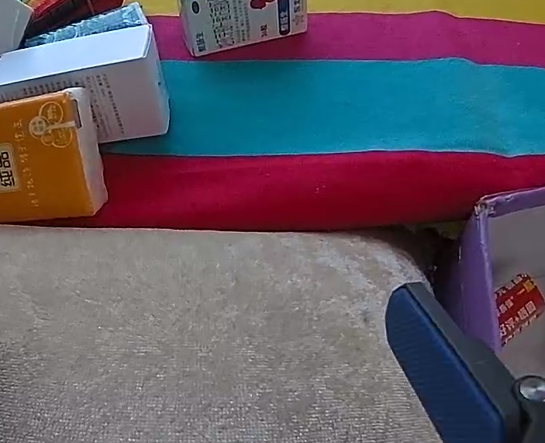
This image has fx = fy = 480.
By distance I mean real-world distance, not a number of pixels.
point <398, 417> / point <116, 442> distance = 7.1 cm
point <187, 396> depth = 10.7 cm
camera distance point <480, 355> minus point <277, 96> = -14.2 cm
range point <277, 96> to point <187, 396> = 15.9 cm
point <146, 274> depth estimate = 14.2 cm
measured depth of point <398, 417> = 11.8 cm
